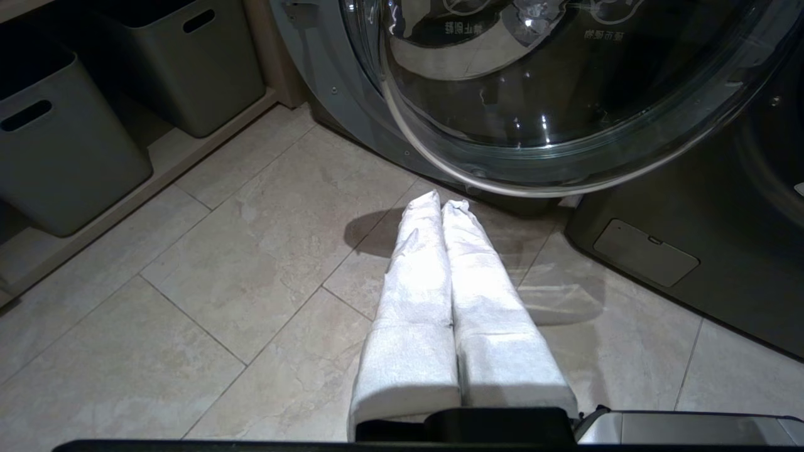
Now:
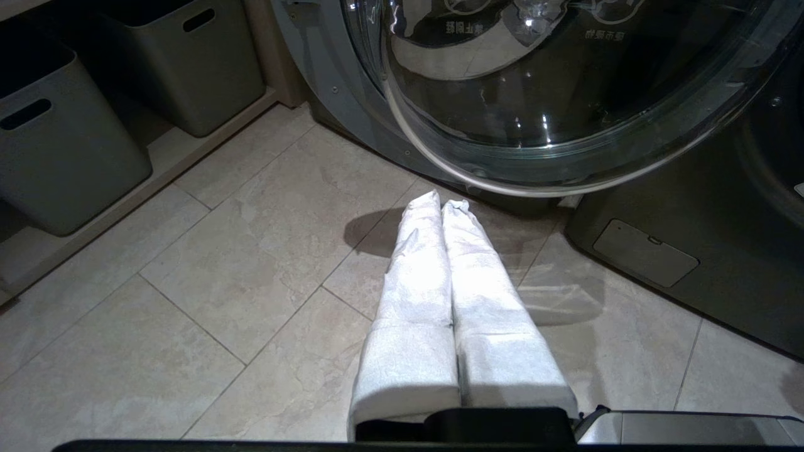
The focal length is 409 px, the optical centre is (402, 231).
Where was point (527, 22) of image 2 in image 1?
[527, 23]
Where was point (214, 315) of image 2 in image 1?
[215, 315]
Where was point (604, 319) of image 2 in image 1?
[605, 319]
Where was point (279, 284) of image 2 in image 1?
[280, 284]
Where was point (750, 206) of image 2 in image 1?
[751, 205]
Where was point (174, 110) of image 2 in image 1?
[174, 111]
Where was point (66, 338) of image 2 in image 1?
[67, 339]
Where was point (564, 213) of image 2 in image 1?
[564, 213]
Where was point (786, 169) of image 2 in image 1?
[785, 168]
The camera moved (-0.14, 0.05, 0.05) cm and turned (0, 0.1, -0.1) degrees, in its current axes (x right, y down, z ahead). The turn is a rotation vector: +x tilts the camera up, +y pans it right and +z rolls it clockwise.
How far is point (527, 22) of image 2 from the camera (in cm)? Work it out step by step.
Match in image 1: (527, 23)
Lens distortion: small
Corrected for the turn = (527, 23) rotated by (0, -0.1, 0.1) degrees = (527, 23)
Disparity in y = 23 - 22 = 1 px, too small to triangulate
Depth by eye ~ 45.0 cm
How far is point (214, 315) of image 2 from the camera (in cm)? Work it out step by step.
Match in image 1: (215, 315)
Lens distortion: small
Corrected for the turn = (215, 315) rotated by (0, -0.1, 0.1) degrees = (214, 315)
Disparity in x = 214 - 214 = 0 px, too small to triangulate
Depth by eye ~ 82.1 cm
